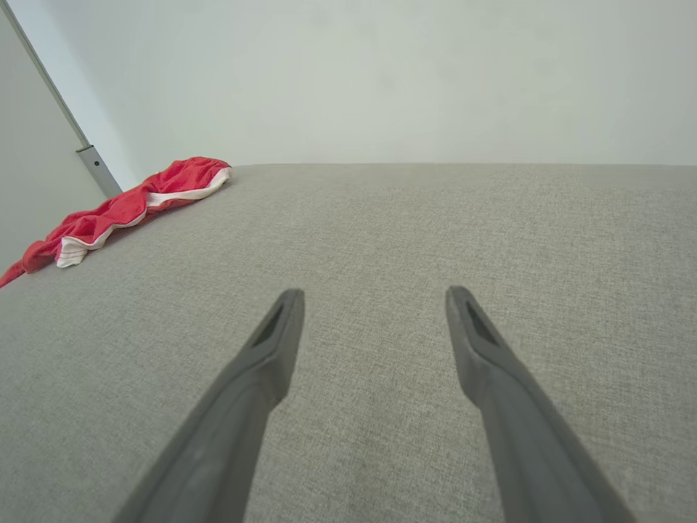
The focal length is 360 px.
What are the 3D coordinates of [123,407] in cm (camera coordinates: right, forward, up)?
(-13.5, 21.7, -8.7)

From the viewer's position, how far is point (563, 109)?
461 millimetres

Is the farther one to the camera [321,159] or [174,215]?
[321,159]

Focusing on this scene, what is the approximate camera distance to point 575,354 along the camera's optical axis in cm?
15.5

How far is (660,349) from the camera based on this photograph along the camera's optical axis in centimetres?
14.4

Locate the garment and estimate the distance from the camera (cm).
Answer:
(119, 211), 43.6 cm

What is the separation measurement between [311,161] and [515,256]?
0.580 meters

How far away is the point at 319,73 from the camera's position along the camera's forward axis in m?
0.633

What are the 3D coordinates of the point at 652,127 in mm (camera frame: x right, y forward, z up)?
(382, 414, 172)

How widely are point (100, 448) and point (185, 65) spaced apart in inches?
31.19

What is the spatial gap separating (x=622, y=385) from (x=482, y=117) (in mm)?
476

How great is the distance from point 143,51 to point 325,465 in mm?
960

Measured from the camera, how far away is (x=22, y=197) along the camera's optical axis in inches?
36.94

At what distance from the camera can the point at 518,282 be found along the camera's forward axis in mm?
202

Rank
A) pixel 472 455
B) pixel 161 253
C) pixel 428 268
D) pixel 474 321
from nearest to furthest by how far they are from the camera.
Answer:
pixel 474 321 < pixel 472 455 < pixel 428 268 < pixel 161 253

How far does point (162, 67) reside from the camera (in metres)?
0.819

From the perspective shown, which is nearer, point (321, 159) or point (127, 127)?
point (321, 159)

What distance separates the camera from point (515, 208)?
0.273 meters
